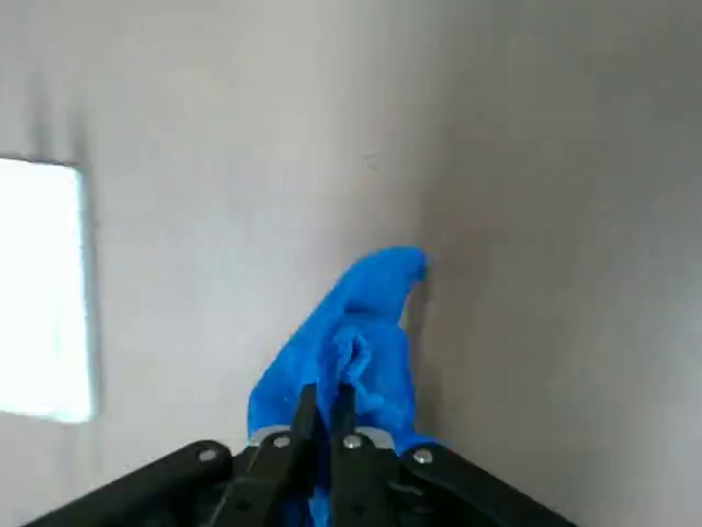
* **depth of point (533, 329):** 33 centimeters
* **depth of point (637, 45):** 28 centimeters
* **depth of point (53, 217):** 36 centimeters
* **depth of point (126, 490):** 9 centimeters
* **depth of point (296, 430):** 12 centimeters
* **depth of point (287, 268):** 35 centimeters
